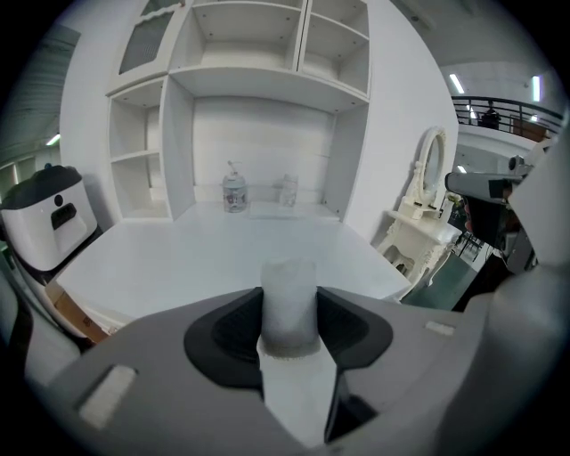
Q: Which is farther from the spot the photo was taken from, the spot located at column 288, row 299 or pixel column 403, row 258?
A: Pixel column 403, row 258.
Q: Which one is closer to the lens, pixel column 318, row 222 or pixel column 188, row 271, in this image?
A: Pixel column 188, row 271.
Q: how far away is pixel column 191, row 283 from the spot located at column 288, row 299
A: 9.8 inches.
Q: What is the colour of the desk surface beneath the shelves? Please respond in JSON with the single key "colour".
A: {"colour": "white"}
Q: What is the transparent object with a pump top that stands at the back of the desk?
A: A pump bottle
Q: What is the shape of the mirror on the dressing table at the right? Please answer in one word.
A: Oval
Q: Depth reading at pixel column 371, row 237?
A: 41.1 inches.
